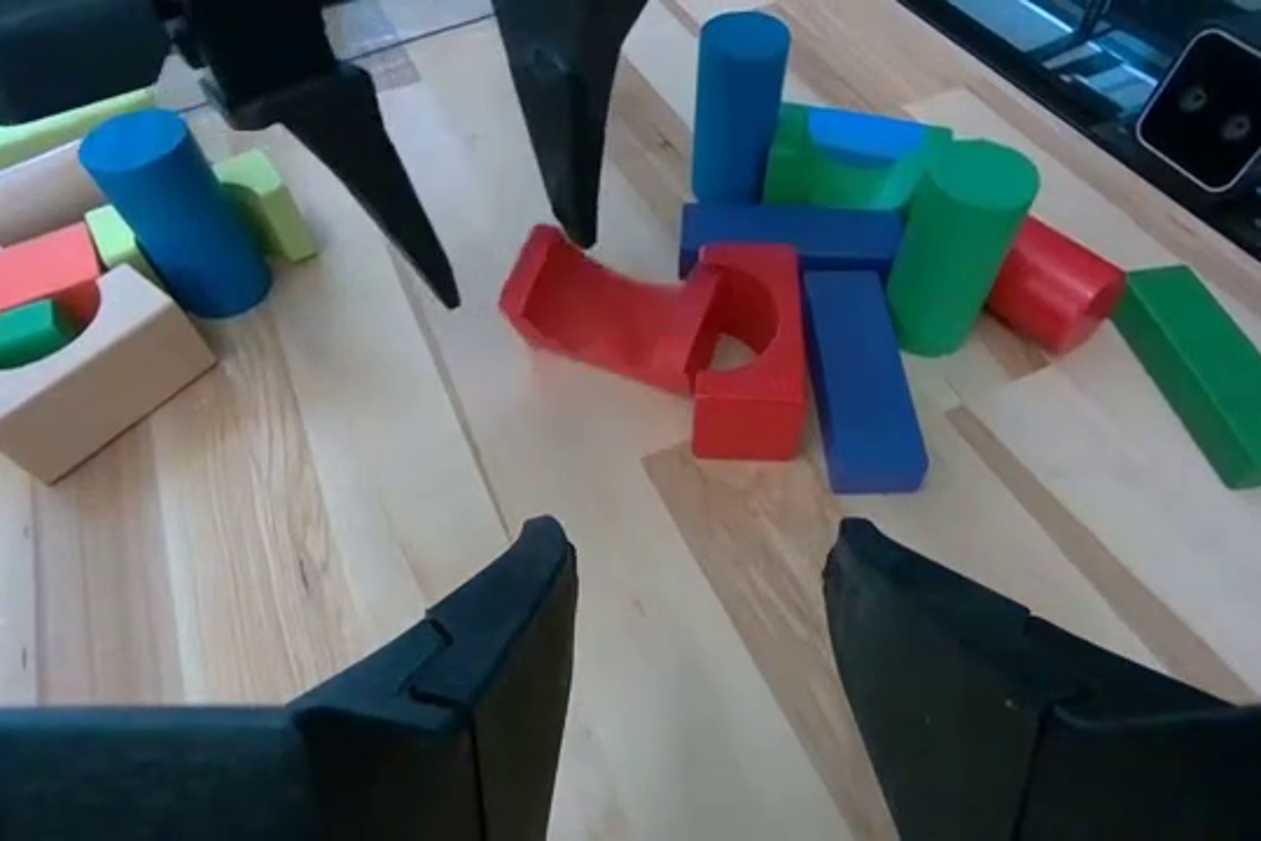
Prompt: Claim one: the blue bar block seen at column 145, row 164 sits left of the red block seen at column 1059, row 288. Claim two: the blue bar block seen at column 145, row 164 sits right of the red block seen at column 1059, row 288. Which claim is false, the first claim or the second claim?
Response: The second claim

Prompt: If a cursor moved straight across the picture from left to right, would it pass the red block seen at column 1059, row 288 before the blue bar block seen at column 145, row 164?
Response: No

